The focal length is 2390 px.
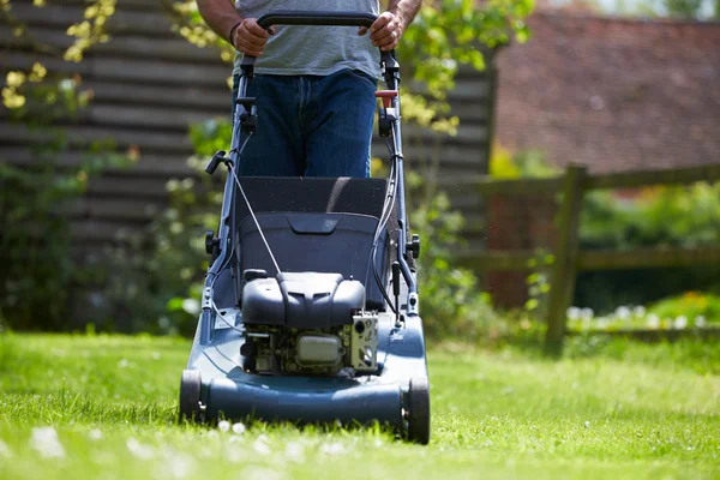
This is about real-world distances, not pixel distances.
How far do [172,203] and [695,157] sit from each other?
25069mm

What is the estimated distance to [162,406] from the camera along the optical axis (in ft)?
26.7

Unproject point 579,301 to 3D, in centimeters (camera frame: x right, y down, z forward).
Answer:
(281, 79, 3062)

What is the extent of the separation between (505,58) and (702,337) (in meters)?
31.1

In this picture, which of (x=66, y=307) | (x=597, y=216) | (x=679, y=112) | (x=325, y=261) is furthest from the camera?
(x=679, y=112)

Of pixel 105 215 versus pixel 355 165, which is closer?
pixel 355 165

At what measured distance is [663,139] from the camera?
147ft

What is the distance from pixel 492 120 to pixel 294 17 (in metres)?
13.7

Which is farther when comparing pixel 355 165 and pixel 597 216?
pixel 597 216

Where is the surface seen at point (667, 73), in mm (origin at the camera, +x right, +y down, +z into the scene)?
(6168, -3330, 47844)

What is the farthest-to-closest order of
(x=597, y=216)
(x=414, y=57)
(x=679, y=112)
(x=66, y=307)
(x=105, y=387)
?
(x=679, y=112)
(x=597, y=216)
(x=66, y=307)
(x=414, y=57)
(x=105, y=387)

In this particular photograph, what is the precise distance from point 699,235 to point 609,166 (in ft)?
32.4

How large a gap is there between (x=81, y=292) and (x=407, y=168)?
295cm

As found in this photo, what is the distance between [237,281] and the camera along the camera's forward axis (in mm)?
7691

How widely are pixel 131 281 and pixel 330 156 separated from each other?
11257 mm

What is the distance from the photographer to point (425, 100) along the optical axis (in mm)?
19516

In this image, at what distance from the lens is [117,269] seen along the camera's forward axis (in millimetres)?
19500

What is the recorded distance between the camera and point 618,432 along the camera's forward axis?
759cm

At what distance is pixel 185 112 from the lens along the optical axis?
2069 cm

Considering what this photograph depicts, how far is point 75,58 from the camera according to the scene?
1620 cm

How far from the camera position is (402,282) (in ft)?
25.9

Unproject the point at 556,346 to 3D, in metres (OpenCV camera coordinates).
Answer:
(1.30, 0.71, 15.85)

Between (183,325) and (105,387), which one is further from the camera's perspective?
(183,325)
